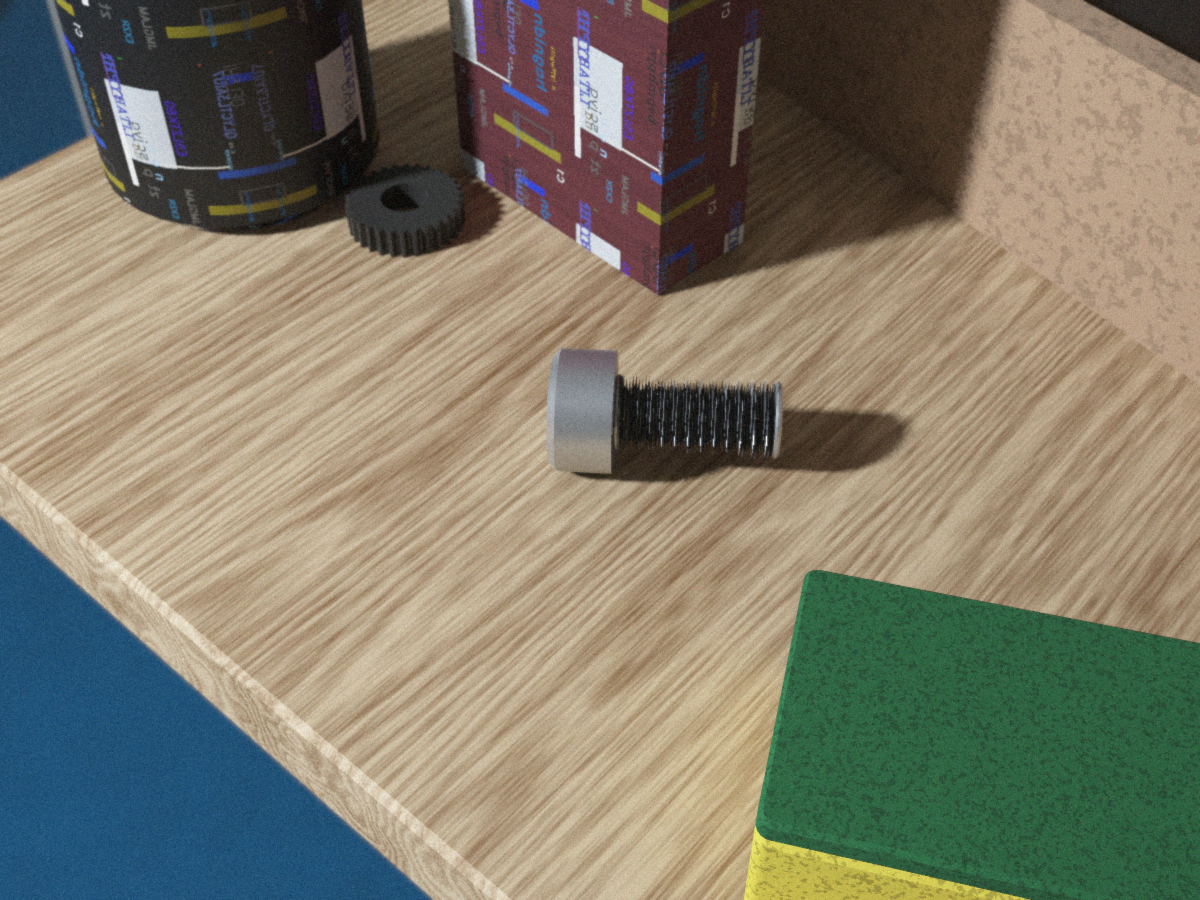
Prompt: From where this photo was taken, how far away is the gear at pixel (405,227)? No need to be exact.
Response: 0.42 m

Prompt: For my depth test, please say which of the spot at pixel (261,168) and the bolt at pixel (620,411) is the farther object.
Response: the spot at pixel (261,168)

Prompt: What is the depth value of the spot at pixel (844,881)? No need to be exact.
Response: 0.26 m

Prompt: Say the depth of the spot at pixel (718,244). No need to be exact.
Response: 0.42 m

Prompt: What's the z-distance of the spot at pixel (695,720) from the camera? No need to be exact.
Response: 0.31 m

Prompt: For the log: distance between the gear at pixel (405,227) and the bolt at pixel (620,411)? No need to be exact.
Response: 0.11 m

